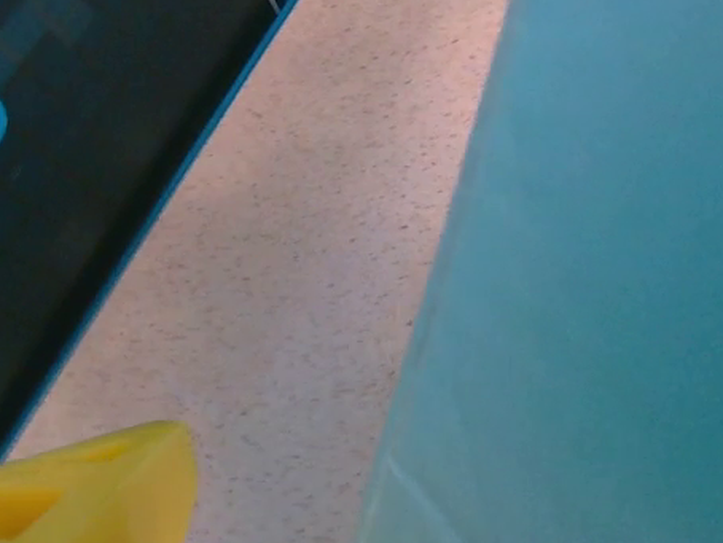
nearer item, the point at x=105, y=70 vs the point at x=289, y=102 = The point at x=105, y=70.
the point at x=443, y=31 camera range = 55.1 centimeters.
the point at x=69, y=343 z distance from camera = 52.9 centimeters.
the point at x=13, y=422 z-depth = 51.1 centimeters.
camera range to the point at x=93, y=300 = 54.0 centimeters.
